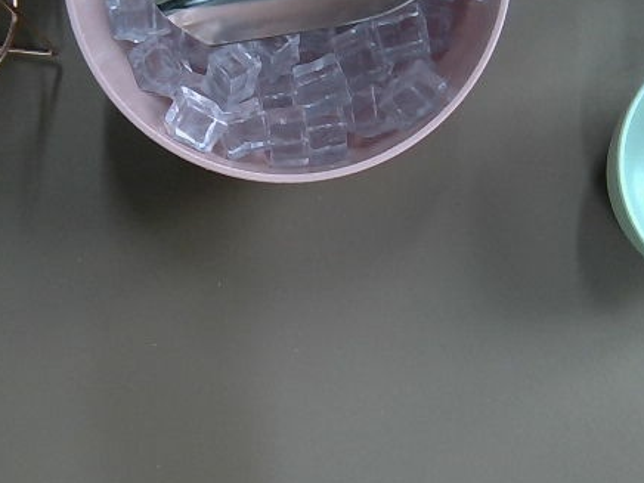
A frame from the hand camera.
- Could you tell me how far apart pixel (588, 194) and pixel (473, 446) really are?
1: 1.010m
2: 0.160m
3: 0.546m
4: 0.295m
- 2
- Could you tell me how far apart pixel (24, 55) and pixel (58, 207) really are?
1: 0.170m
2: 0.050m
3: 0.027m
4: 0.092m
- 4
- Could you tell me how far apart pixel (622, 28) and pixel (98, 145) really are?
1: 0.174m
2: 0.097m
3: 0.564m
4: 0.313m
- 4
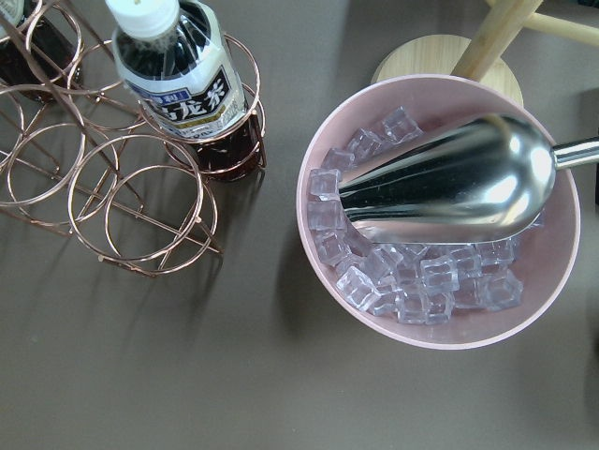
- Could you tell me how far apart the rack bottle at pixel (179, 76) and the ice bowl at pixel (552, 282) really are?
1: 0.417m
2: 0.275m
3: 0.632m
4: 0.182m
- 2
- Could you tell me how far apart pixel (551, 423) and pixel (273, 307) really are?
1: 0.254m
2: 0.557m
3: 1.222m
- 1
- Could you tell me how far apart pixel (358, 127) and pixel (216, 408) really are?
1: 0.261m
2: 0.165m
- 1
